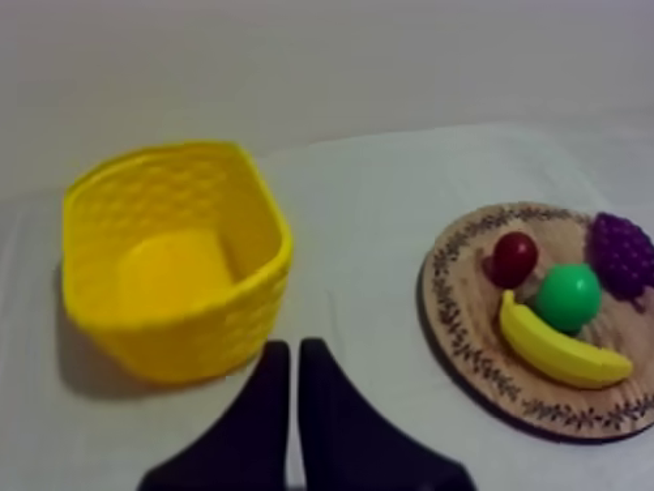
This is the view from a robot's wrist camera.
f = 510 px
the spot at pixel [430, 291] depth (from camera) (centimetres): 51
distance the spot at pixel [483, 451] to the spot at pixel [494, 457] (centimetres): 1
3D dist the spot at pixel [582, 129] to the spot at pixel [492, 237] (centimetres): 41
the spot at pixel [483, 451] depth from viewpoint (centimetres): 39
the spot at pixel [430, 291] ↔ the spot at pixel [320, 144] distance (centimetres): 32
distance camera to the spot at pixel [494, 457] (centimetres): 38
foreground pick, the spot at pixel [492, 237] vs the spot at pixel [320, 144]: spot at pixel [492, 237]
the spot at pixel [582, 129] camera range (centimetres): 82
